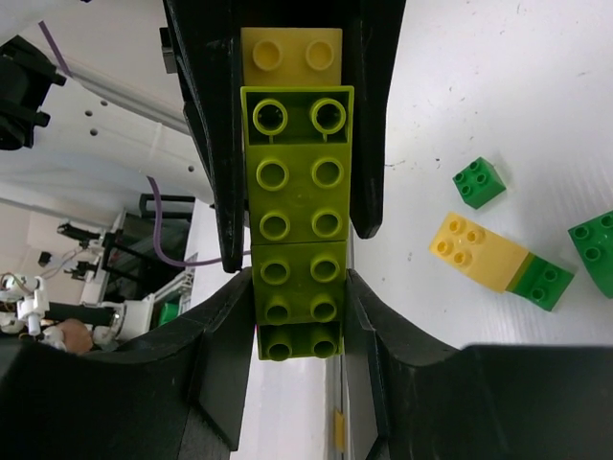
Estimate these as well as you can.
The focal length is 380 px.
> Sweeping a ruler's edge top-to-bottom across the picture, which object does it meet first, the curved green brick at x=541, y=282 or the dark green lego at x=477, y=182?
the dark green lego
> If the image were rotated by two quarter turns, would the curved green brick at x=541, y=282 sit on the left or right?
left
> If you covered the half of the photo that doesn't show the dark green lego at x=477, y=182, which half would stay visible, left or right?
right
